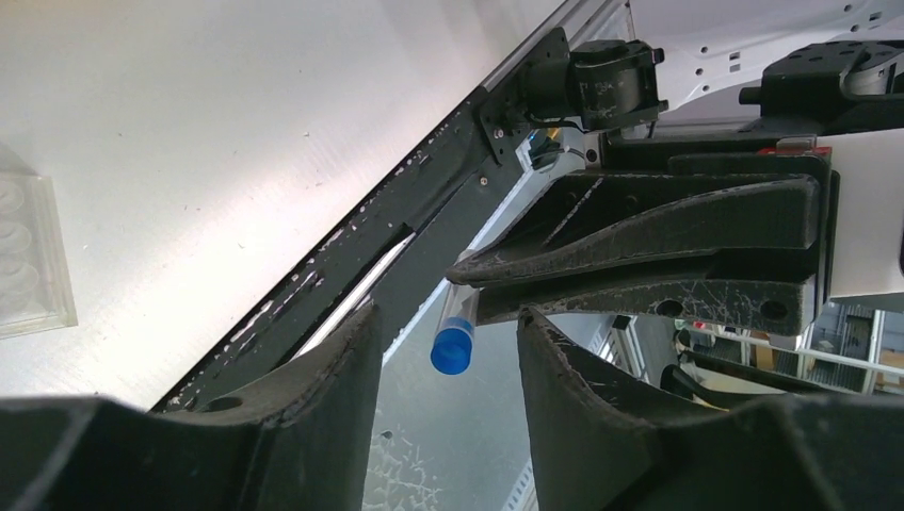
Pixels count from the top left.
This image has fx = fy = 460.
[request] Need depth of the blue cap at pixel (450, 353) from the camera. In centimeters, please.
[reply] The depth is 14.3 centimeters.
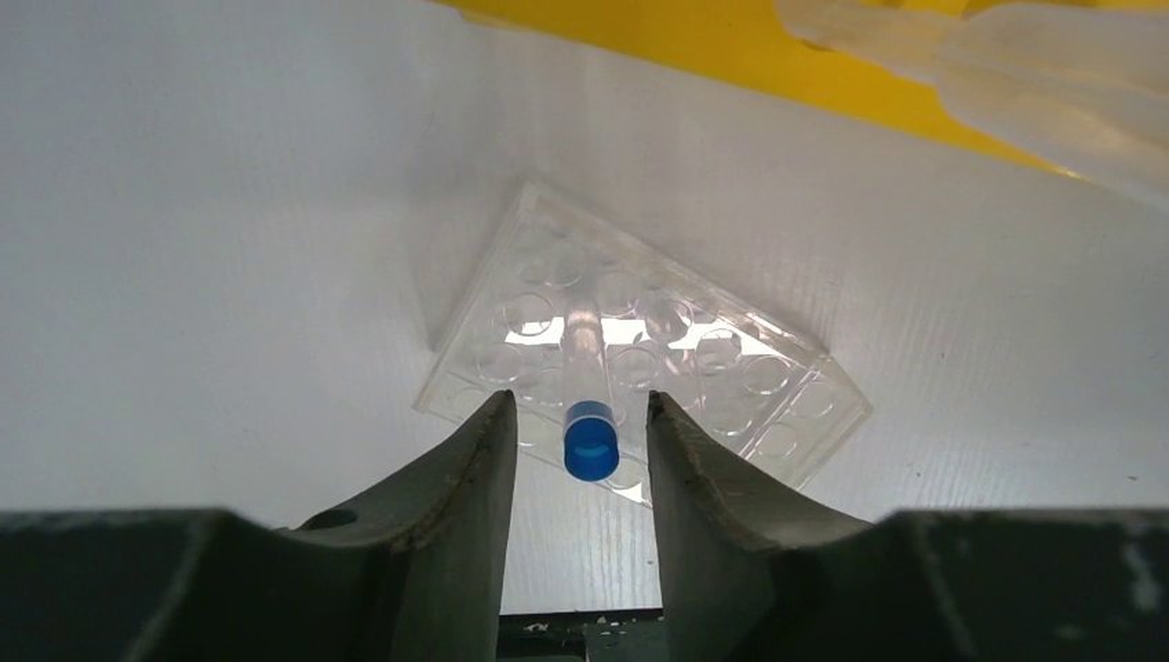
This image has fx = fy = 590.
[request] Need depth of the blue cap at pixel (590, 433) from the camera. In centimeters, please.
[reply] The depth is 16.0 centimeters.
